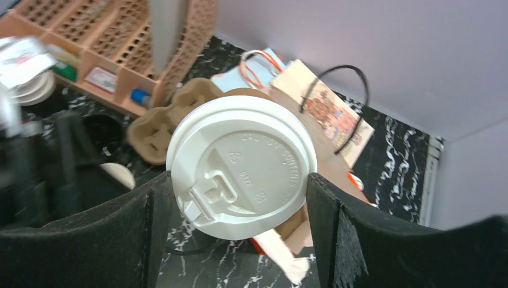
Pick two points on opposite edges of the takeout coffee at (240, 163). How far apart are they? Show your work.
Actual size ≈ 8.3 cm
Endpoints: (218, 98), (265, 231)
Apparent size = √((265 - 218)² + (231 - 98)²) = 141 px
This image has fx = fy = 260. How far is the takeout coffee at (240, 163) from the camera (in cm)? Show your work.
Distance = focal length · actual size / apparent size = 260 · 8.3 / 141 = 15.3 cm
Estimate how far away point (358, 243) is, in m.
0.077
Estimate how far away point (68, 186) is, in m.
0.179
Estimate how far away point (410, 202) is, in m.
0.631
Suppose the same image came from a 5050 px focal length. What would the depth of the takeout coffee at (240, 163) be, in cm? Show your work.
Distance = focal length · actual size / apparent size = 5050 · 8.3 / 141 = 297.3 cm
